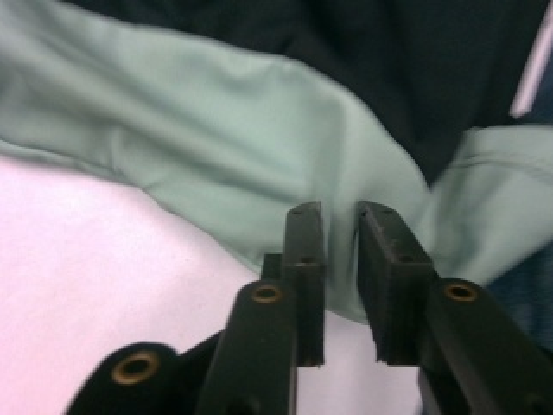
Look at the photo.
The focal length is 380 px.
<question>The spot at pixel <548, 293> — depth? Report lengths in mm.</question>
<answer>The estimated depth of the spot at pixel <548, 293> from the camera is 169 millimeters.</answer>
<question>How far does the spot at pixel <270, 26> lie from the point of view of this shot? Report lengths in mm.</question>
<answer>The spot at pixel <270, 26> sits 138 millimeters from the camera.</answer>
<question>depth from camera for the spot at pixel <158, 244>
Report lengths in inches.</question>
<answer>Relative to the camera, the spot at pixel <158, 244> sits at a depth of 5.4 inches.</answer>
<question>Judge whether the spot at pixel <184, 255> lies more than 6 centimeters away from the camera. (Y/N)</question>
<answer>Y</answer>
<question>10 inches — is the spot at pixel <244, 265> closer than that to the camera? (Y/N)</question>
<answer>Y</answer>
